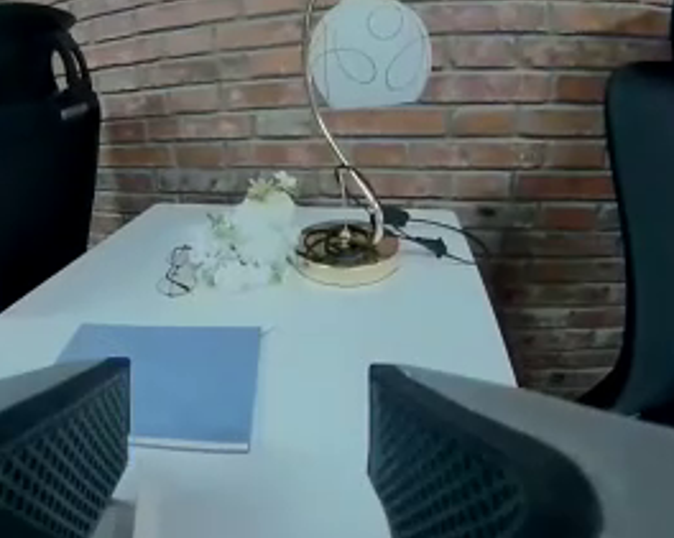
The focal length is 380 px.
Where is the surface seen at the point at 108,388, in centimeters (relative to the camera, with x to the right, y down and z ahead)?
(-5.7, 3.4, 9.0)

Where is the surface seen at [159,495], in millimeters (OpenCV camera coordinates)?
(-120, 173, 255)

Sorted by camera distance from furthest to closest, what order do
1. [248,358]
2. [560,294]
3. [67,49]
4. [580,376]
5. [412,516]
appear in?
1. [580,376]
2. [560,294]
3. [67,49]
4. [248,358]
5. [412,516]

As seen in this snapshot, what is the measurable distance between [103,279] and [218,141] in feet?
1.212

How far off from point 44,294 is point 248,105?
1.609 ft

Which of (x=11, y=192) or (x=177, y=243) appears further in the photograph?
(x=177, y=243)

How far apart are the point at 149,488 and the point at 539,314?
800mm

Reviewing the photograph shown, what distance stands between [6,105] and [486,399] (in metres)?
0.552

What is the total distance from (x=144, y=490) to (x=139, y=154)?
71.7cm

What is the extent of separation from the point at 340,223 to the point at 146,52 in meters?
0.537

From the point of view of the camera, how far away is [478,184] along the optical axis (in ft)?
2.317

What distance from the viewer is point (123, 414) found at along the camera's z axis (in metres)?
0.098

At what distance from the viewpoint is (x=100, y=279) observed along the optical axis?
0.499m

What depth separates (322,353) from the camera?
0.399 m

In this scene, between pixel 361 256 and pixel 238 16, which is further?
pixel 238 16

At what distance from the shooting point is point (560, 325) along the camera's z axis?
0.834m

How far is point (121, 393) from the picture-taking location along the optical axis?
0.097 metres

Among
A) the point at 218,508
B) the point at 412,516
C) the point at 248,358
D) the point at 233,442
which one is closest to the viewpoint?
the point at 412,516

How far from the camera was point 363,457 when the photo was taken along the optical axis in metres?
0.299

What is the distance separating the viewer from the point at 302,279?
1.685 ft

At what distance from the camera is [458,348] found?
402mm

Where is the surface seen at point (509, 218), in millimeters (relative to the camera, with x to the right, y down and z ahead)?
(330, -87, 732)

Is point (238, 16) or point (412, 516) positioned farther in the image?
point (238, 16)
